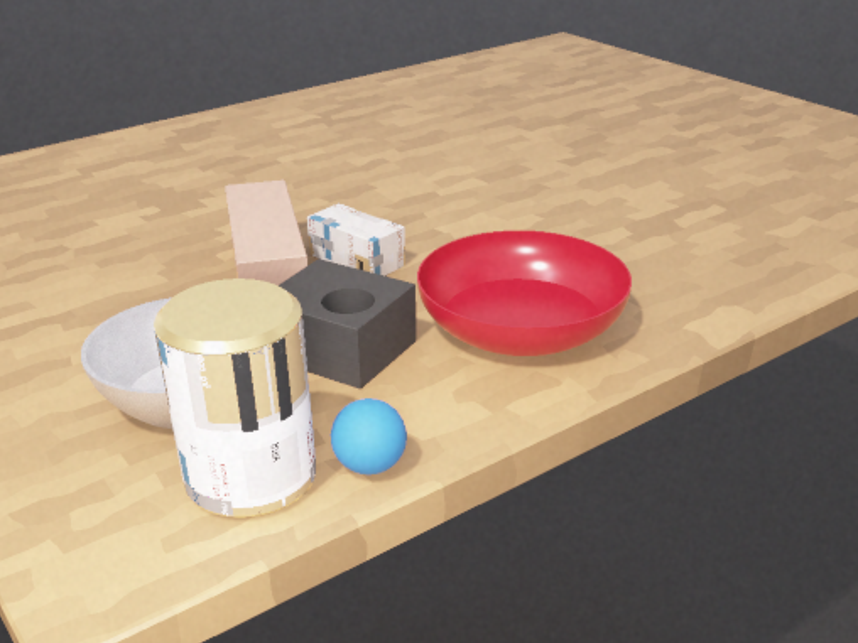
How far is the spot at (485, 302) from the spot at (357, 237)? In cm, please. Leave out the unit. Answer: 11.5
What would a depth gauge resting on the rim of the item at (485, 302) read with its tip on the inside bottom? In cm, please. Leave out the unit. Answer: 3.1
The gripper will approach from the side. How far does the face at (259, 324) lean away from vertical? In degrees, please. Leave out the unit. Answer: 89
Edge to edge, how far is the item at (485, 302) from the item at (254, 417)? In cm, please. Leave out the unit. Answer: 13.1
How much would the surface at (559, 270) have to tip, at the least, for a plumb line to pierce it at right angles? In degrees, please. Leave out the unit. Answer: 47
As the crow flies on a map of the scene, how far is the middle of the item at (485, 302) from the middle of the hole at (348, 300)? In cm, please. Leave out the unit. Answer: 12.6
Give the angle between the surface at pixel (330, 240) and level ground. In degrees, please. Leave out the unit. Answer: 90
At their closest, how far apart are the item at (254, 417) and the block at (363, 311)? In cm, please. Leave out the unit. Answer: 7.1
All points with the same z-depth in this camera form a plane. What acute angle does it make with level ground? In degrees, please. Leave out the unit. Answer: 60
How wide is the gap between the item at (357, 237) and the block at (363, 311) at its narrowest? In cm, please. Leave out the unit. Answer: 6.1
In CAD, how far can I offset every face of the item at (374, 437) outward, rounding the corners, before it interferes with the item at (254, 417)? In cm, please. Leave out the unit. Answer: 1.0
